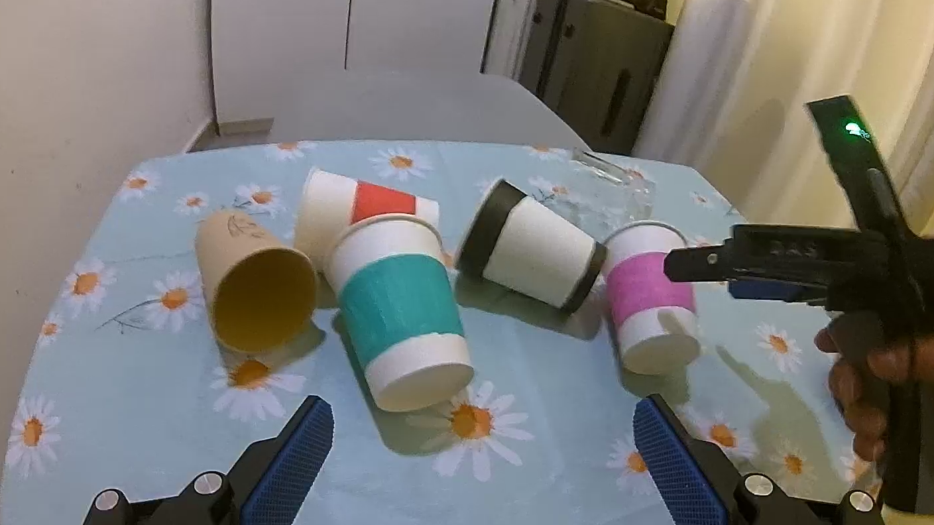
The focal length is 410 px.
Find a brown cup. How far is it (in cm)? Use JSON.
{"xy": [260, 284], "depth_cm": 21.7}
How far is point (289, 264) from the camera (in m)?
0.216
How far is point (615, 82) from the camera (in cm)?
102.1
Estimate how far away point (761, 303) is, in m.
0.359
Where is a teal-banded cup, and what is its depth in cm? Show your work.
Location: (386, 272)
Edge pixels: (369, 219), (436, 401)
Apparent span = √((436 - 369)² + (401 - 219)²) = 194 px
Actual span ≈ 10.6 cm
Distance = focal length × actual span / apparent span = 410 × 10.6 / 194 = 22.4 cm
